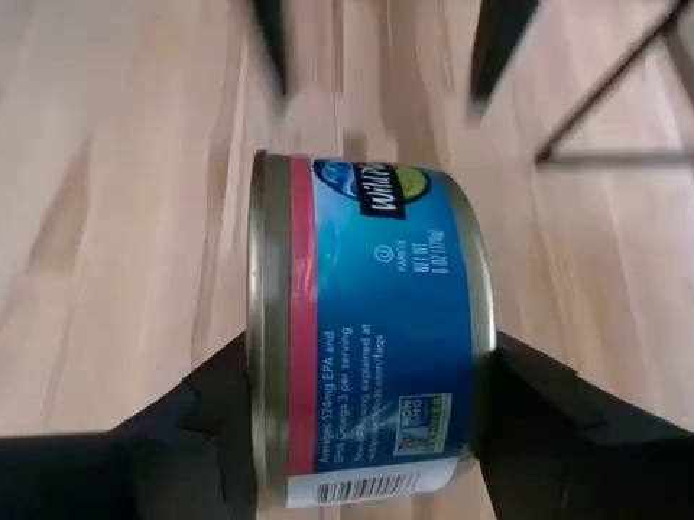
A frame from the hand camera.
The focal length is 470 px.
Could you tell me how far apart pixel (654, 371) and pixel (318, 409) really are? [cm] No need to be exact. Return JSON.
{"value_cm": 35}
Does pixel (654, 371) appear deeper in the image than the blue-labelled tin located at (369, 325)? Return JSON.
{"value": true}
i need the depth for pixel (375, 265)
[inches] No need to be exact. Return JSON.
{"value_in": 3}
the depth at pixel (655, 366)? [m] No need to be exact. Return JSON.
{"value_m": 0.35}
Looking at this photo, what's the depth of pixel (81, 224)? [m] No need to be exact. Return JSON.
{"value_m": 0.32}
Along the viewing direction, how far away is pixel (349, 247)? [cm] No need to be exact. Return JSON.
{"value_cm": 8}
